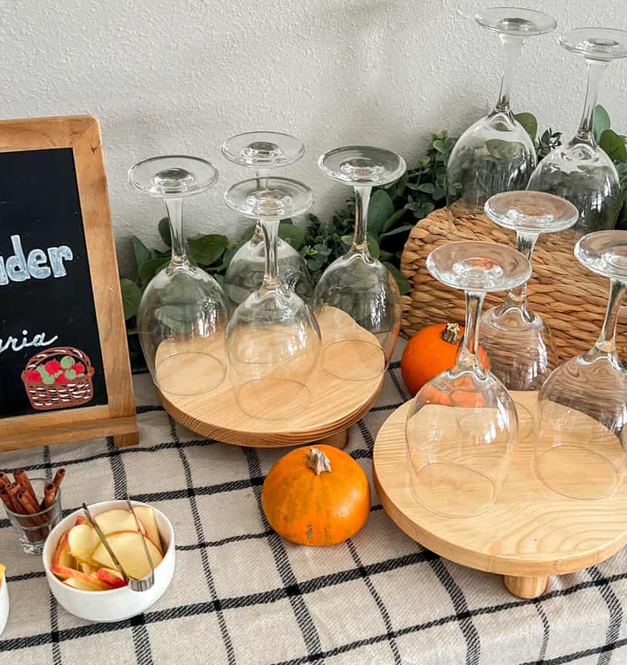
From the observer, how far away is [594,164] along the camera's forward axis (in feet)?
3.76

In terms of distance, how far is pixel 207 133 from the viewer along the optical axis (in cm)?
124

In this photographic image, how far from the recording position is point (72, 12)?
109 centimetres

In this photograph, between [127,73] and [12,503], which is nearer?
[12,503]

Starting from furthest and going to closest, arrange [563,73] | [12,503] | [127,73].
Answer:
[563,73]
[127,73]
[12,503]

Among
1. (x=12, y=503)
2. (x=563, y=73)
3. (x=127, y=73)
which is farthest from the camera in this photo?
(x=563, y=73)

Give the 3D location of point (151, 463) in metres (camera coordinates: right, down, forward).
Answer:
(-0.20, 0.17, 1.10)

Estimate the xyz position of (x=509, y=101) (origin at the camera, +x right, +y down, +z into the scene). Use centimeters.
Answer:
(28, -33, 126)

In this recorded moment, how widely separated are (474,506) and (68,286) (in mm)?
526

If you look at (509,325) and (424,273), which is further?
(424,273)

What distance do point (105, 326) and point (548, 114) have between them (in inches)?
31.5

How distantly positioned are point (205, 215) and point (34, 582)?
60 centimetres

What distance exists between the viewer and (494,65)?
4.36ft

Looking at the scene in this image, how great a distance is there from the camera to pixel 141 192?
1245 mm

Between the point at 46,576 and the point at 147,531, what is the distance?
0.41ft

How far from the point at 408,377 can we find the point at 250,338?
10.5 inches

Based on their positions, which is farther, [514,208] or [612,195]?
[612,195]

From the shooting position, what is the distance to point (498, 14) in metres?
1.16

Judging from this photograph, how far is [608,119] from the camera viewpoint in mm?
1331

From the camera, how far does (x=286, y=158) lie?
1.04 meters

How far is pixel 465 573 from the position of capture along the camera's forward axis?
0.95 metres

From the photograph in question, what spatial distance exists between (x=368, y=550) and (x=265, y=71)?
0.66 meters

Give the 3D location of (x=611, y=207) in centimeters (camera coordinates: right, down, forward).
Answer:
(39, -16, 116)
